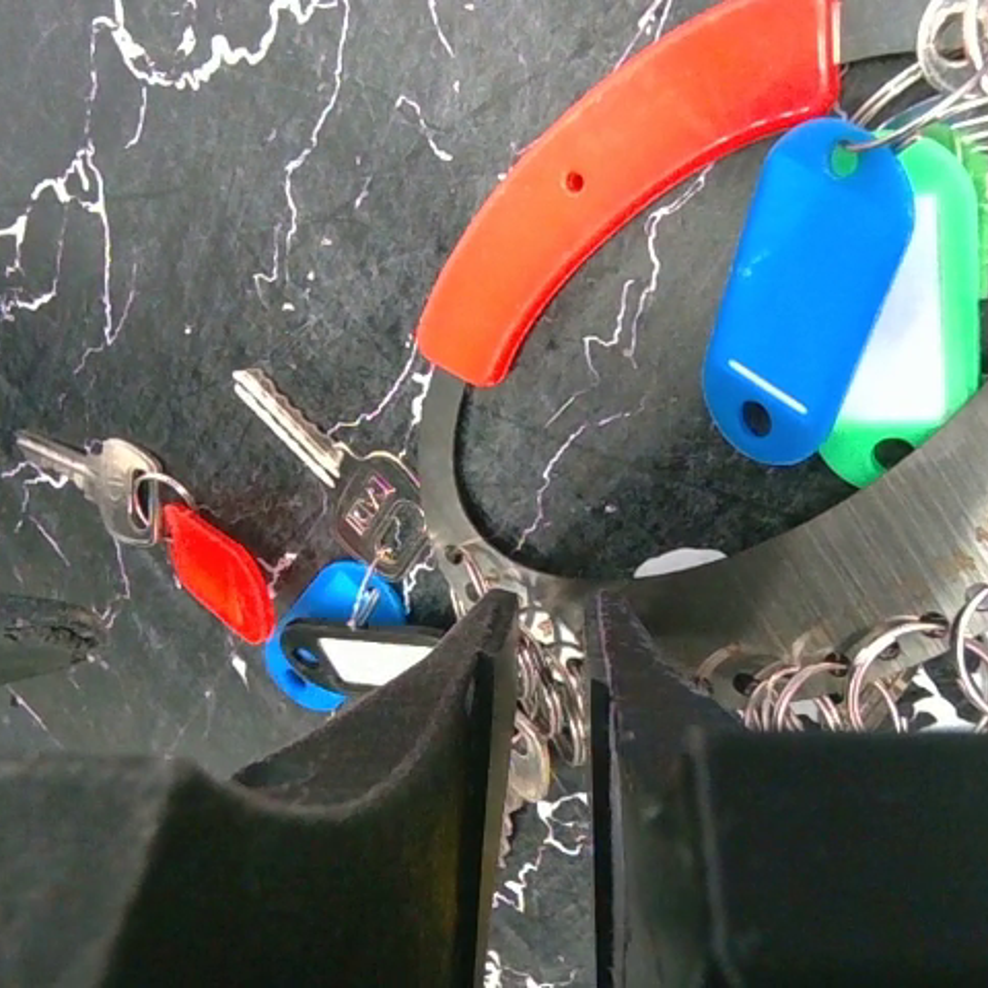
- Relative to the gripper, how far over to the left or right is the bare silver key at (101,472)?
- left by 10.8 cm
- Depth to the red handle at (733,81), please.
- approx. 11.5 cm
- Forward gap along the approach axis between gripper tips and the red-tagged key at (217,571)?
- approx. 3.1 cm
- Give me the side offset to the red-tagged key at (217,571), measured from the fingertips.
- left by 7.3 cm
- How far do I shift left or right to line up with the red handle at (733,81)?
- right by 2.7 cm
